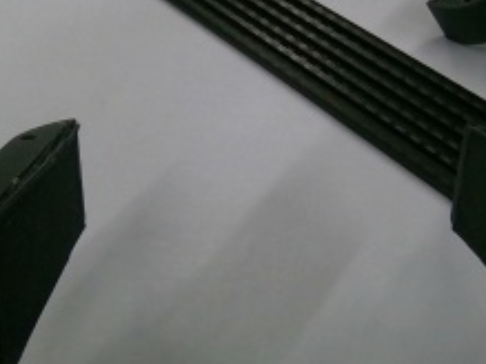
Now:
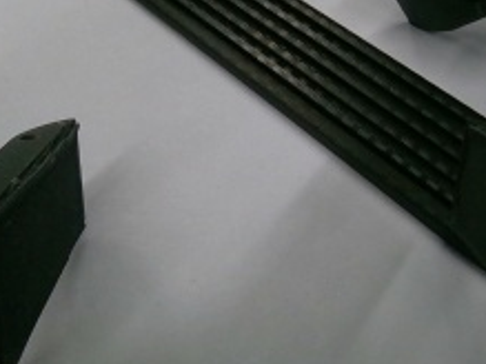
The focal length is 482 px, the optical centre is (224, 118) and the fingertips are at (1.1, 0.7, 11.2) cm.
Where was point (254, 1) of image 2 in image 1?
[308, 23]
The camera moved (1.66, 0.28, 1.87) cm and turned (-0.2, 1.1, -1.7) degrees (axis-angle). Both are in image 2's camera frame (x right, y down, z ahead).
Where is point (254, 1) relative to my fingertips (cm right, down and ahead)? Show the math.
Match in image 1: (308, 23)
Lens distortion: small
With the camera's turn undone = (308, 23) rotated by (0.2, -1.1, 1.7) degrees = (301, 24)
Parallax in x = 301 - 254 = 47 px
Pixels from centre = 301 - 224 = 77 px
Depth = (focal length * move right - pixels from centre * move ahead) / parallax = (482 * 1.66 - 77 * 1.87) / 47 = (800.12 - 143.99) / 47 = 656.13 / 47 = 14.0 cm
Right of the camera = (x - centre x) * depth / focal length = (254 - 224) * 14.0 / 482 = 0.9 cm
Down from the camera = (y - centre y) * depth / focal length = (1 - 118) * 14.0 / 482 = -3.4 cm
From the fingertips = (right, down, depth) - fingertips = (0.9, -3.4, 14.0) - (1.1, 0.7, 11.2) = (-0.2, -4.1, 2.8) cm
Between the fingers? no
